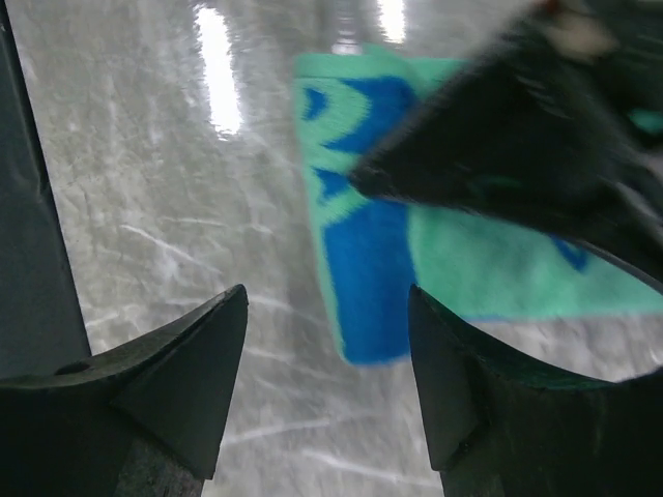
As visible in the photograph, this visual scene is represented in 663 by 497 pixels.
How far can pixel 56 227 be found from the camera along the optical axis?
0.197m

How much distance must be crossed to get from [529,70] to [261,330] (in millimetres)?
166

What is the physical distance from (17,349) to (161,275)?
8.6 cm

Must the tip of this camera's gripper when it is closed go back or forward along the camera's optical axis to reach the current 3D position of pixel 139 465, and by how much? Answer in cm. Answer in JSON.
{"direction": "back", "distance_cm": 7.7}

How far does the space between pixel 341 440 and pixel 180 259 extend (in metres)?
0.133

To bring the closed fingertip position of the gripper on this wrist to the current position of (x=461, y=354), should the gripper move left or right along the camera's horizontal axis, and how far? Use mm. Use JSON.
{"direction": "right", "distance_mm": 31}

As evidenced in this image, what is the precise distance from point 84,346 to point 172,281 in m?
0.060

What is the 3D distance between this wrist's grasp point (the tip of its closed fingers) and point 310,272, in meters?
0.057

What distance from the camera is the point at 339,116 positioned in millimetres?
156

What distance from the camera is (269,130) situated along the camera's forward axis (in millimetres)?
189

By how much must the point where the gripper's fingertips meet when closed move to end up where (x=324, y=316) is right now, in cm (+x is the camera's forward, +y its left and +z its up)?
(6.1, 0.3, -1.8)

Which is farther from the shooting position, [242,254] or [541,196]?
[242,254]

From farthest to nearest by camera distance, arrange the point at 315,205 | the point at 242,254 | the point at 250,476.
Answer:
the point at 250,476 → the point at 242,254 → the point at 315,205

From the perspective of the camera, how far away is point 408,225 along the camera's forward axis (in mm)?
180

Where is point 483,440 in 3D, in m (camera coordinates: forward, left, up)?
(0.069, -0.025, -0.033)

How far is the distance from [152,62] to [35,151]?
70 millimetres

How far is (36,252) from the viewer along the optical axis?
198 mm

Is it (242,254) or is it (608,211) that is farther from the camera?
(242,254)

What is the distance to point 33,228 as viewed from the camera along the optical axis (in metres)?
0.195

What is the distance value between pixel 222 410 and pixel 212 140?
123mm

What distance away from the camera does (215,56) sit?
181mm

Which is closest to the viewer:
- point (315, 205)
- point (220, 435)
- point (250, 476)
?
point (220, 435)

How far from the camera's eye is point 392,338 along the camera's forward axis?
0.567 ft

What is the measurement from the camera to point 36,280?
0.658 ft

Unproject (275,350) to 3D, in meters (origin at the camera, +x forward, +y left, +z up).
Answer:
(0.214, 0.034, -0.055)

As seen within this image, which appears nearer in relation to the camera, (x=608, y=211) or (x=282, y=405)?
(x=608, y=211)

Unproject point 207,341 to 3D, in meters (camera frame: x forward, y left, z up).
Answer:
(0.106, 0.035, -0.025)
